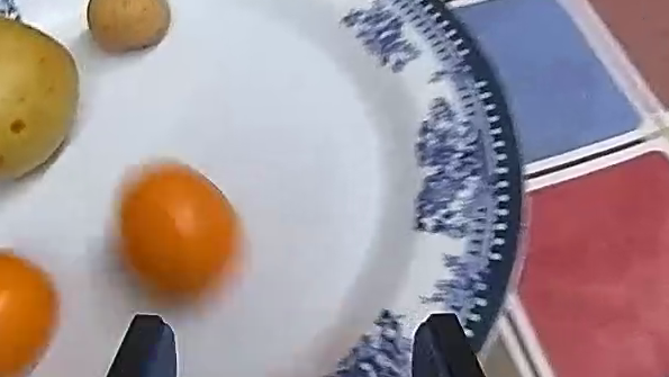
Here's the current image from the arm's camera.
- gripper opening for the orange near column 180, row 227: 3.3 cm
- nearer item, the orange near column 180, row 227 vs the plate: The orange
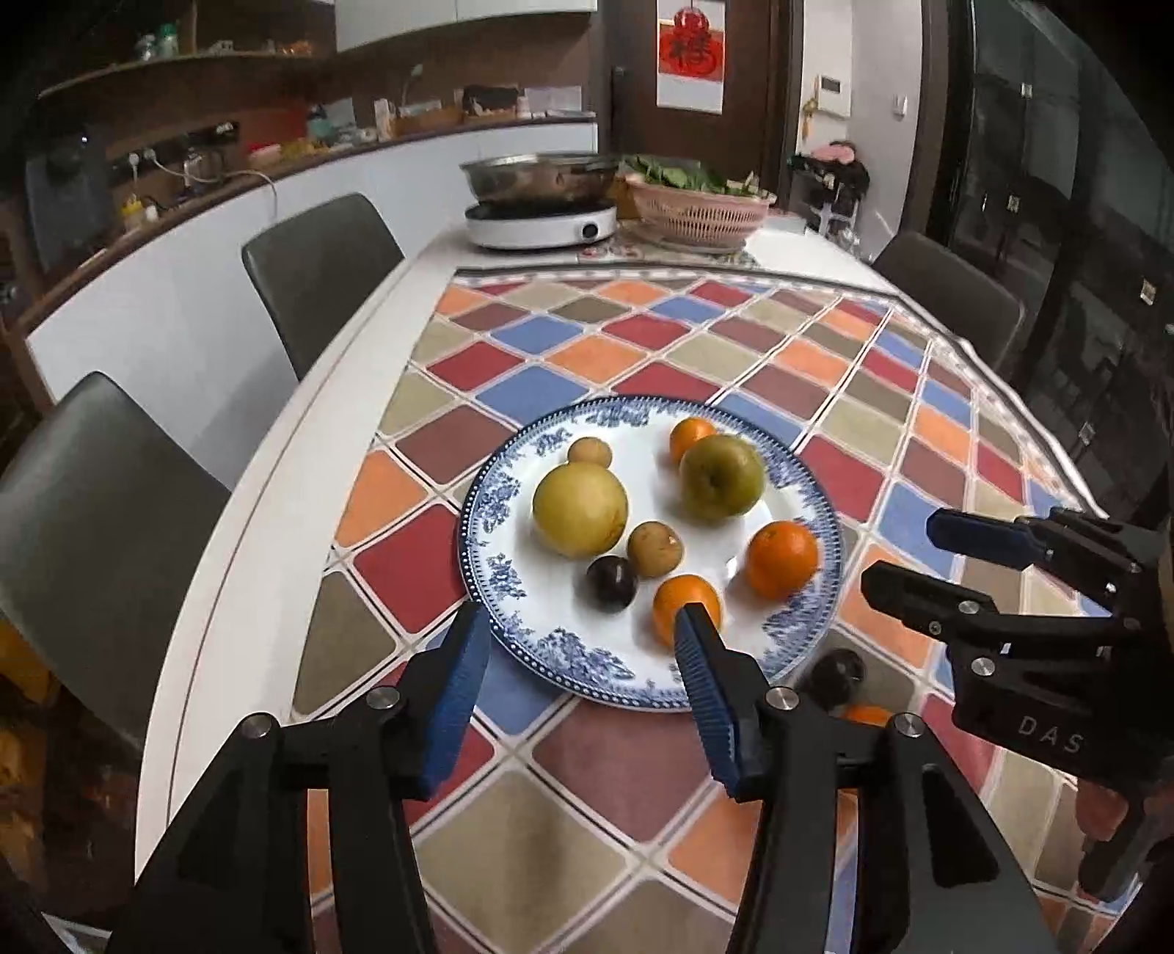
- gripper opening for the dark purple fruit near column 609, row 577: 2.3 cm
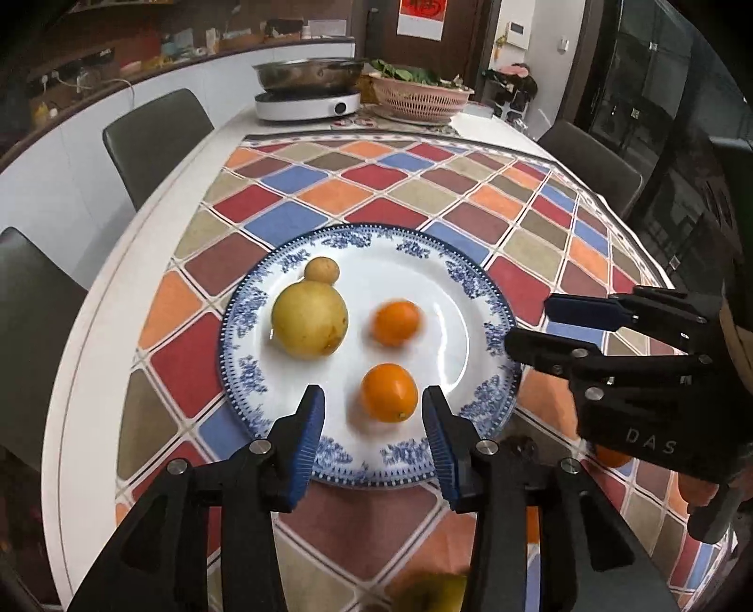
- gripper opening for the yellow round fruit near column 309, row 313: 4.5 cm
